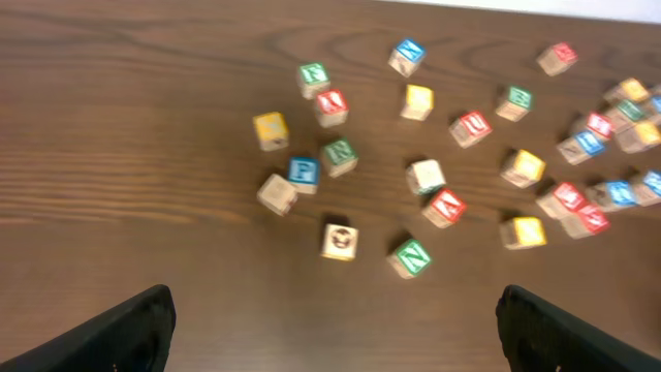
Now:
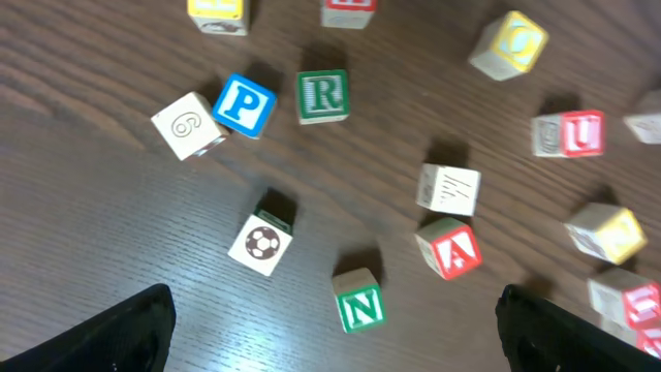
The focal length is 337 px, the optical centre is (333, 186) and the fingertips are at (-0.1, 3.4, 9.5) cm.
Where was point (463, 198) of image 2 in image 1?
[434, 174]
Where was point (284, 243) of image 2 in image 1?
[354, 234]
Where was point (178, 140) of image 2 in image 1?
[275, 200]
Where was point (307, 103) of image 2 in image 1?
[334, 159]
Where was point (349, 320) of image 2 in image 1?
[411, 268]
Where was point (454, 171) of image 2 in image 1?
[422, 163]
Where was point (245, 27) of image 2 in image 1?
[287, 140]
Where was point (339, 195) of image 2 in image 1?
[369, 208]
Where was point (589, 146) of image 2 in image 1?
[484, 129]
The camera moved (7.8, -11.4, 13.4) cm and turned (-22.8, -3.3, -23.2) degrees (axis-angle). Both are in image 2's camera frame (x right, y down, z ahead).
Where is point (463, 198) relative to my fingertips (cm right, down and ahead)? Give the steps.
Same point in image 1: (434, 174)
Lens distortion: small
With the camera's turn undone = (434, 174) rotated by (22.8, 3.3, 23.2) degrees = (488, 84)
Disparity in y = 84 − 198 = -114 px
Pixels from centre = 84 − 186 = -102 px
Depth = (focal length × move down − pixels from centre × move ahead) ÷ disparity = (337 × (-11.4) − (-102) × 13.4) ÷ (-114) = (-3841.8 − (-1366.8)) ÷ (-114) = -2475 ÷ (-114) = 21.7 cm
Right of the camera = (x − centre x) × depth ÷ focal length = (463 − 333) × 21.7 ÷ 337 = 8.4 cm
Down from the camera = (y − centre y) × depth ÷ focal length = (198 − 186) × 21.7 ÷ 337 = 0.8 cm
From the fingertips = (right, down, depth) − fingertips = (8.4, 0.8, 21.7) − (-0.1, 3.4, 9.5) = (8.5, -2.6, 12.2) cm
Between the fingers? no
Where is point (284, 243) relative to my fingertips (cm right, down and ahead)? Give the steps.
Same point in image 1: (354, 234)
Lens distortion: small
With the camera's turn undone = (354, 234) rotated by (22.8, 3.3, 23.2) degrees = (380, 110)
Disparity in y = 110 − 243 = -133 px
Pixels from centre = 110 − 186 = -76 px
Depth = (focal length × move down − pixels from centre × move ahead) ÷ disparity = (337 × (-11.4) − (-76) × 13.4) ÷ (-133) = (-3841.8 − (-1018.4)) ÷ (-133) = -2823.4 ÷ (-133) = 21.2 cm
Right of the camera = (x − centre x) × depth ÷ focal length = (284 − 333) × 21.2 ÷ 337 = -3.1 cm
Down from the camera = (y − centre y) × depth ÷ focal length = (243 − 186) × 21.2 ÷ 337 = 3.6 cm
From the fingertips = (right, down, depth) − fingertips = (-3.1, 3.6, 21.2) − (-0.1, 3.4, 9.5) = (-3.0, 0.2, 11.7) cm
Between the fingers? no
